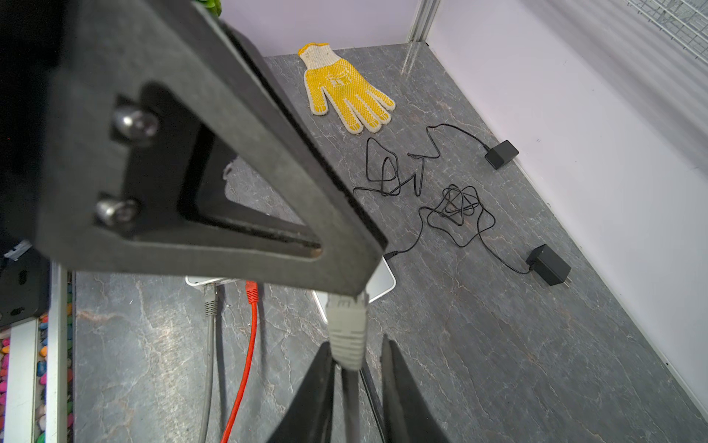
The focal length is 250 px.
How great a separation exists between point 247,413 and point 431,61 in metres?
0.708

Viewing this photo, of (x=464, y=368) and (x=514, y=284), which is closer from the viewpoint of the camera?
(x=464, y=368)

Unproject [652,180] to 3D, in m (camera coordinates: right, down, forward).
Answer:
(0.432, -0.044, 0.363)

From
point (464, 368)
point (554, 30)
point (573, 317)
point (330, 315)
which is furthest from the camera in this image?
point (554, 30)

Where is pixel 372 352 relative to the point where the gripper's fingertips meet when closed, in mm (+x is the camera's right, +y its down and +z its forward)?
(19, 113, 217)

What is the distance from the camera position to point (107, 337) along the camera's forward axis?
27.1 cm

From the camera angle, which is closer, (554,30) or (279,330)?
(279,330)

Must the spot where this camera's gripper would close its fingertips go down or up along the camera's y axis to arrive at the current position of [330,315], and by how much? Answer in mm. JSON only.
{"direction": "up", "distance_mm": 20}

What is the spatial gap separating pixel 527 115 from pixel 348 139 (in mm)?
357

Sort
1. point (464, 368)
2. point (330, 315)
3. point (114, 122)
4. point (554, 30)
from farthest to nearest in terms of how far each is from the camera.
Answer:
point (554, 30) → point (464, 368) → point (330, 315) → point (114, 122)

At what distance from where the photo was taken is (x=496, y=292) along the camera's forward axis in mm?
376

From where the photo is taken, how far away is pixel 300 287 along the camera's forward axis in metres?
0.069

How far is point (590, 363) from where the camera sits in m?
0.356

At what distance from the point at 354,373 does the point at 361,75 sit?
0.557 meters

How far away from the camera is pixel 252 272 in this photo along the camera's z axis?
0.221 feet

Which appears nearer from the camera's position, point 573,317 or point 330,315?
point 330,315

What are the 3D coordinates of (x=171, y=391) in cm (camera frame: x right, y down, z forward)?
(-19.7, 17.6, 26.2)

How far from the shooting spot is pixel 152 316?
28.6 centimetres

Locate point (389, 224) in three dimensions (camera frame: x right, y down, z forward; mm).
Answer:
(51, 17, 393)

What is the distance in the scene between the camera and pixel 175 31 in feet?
0.153

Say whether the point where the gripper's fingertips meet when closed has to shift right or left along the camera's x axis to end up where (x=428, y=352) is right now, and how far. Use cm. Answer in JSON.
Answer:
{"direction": "right", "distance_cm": 9.3}

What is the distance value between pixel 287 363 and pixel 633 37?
613mm

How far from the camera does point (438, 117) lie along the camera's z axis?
20.60 inches

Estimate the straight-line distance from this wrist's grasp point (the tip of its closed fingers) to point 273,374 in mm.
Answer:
244

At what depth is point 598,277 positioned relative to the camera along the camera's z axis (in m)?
0.422

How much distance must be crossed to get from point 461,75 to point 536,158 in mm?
250

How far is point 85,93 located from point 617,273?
632 mm
